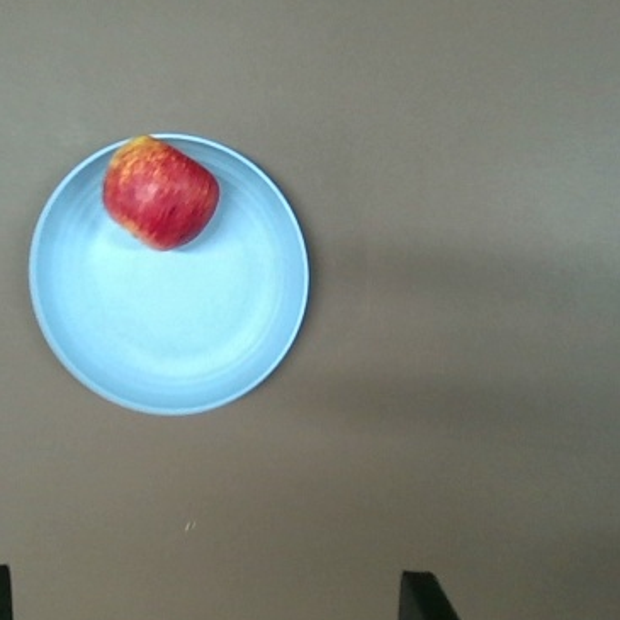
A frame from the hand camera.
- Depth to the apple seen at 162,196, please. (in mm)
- approx. 410 mm
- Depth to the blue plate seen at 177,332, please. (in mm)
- approx. 491 mm
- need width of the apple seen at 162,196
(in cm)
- approx. 7.2 cm
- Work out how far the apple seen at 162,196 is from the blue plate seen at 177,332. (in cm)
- approx. 11.4 cm
